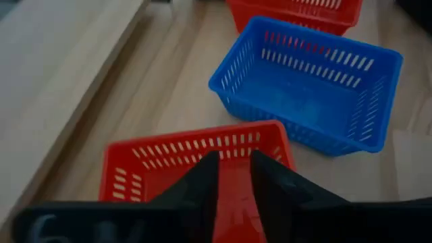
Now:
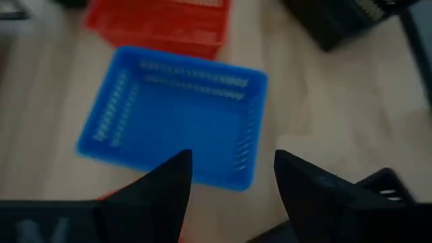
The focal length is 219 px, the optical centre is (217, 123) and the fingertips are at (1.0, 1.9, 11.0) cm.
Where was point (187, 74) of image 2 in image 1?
[311, 51]
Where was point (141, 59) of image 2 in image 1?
[270, 30]
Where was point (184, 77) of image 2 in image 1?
[306, 54]
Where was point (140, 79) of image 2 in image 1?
[258, 53]
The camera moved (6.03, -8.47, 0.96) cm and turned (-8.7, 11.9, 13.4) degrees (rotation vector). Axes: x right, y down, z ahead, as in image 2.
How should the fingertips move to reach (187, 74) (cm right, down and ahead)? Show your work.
Same point in image 1: (311, 51)
Lens distortion: small
Corrected for the turn = (311, 51) rotated by (8.7, -11.9, -13.4) degrees = (243, 2)
Parallax in y = 2 − 74 = -72 px
Pixels from centre = 2 − 123 = -121 px
Depth = (focal length × move down − pixels from centre × move ahead) ÷ parallax = (219 × (-8.47) − (-121) × 0.96) ÷ (-72) = (-1854.93 − (-116.16)) ÷ (-72) = -1738.77 ÷ (-72) = 24.1 cm
Right of the camera = (x − centre x) × depth ÷ focal length = (187 − 217) × 24.1 ÷ 219 = -3.3 cm
Down from the camera = (y − centre y) × depth ÷ focal length = (74 − 123) × 24.1 ÷ 219 = -5.4 cm
From the fingertips = (right, down, depth) − fingertips = (-3.3, -5.4, 24.1) − (1.0, 1.9, 11.0) = (-4.3, -7.3, 13.1) cm
Between the fingers? no
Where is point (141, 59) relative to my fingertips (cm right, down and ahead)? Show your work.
Same point in image 1: (270, 30)
Lens distortion: small
Corrected for the turn = (270, 30) rotated by (8.7, -11.9, -13.4) degrees = (198, -15)
Parallax in y = -15 − 59 = -74 px
Pixels from centre = -15 − 123 = -138 px
Depth = (focal length × move down − pixels from centre × move ahead) ÷ parallax = (219 × (-8.47) − (-138) × 0.96) ÷ (-74) = (-1854.93 − (-132.48)) ÷ (-74) = -1722.45 ÷ (-74) = 23.3 cm
Right of the camera = (x − centre x) × depth ÷ focal length = (141 − 217) × 23.3 ÷ 219 = -8.1 cm
Down from the camera = (y − centre y) × depth ÷ focal length = (59 − 123) × 23.3 ÷ 219 = -6.8 cm
From the fingertips = (right, down, depth) − fingertips = (-8.1, -6.8, 23.3) − (1.0, 1.9, 11.0) = (-9.1, -8.7, 12.3) cm
Between the fingers? no
